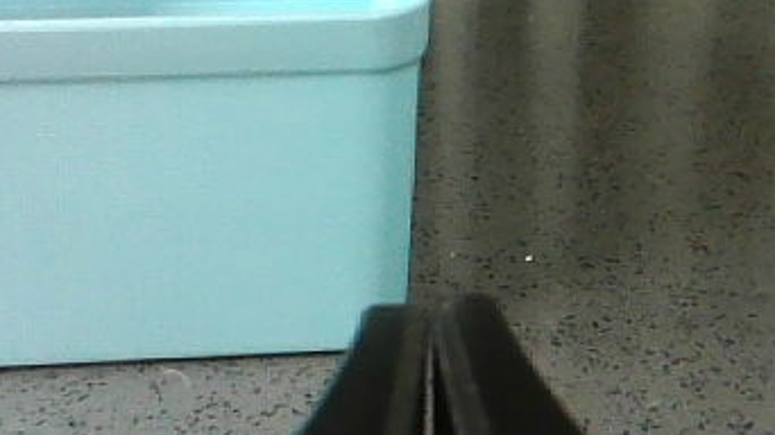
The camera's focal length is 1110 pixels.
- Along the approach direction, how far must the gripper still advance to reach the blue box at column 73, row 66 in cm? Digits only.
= 14.5
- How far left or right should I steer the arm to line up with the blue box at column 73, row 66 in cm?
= left 8.4
